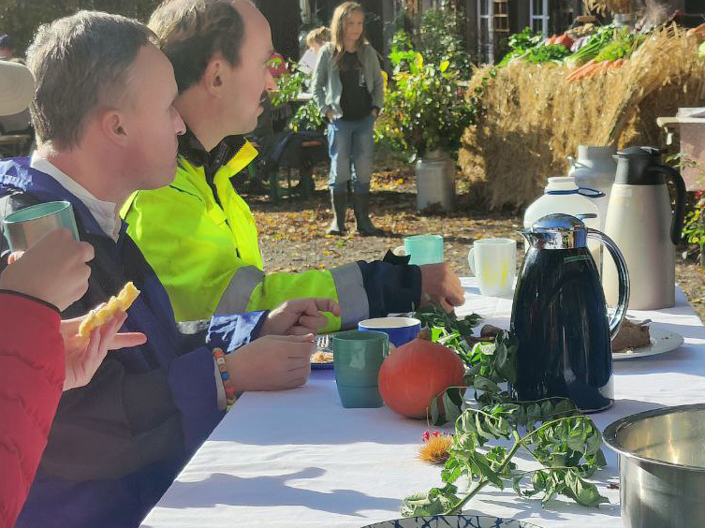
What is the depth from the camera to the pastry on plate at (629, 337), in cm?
258.0
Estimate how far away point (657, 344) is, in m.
2.605
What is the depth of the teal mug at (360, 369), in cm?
226.8
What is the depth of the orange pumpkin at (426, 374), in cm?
212.9
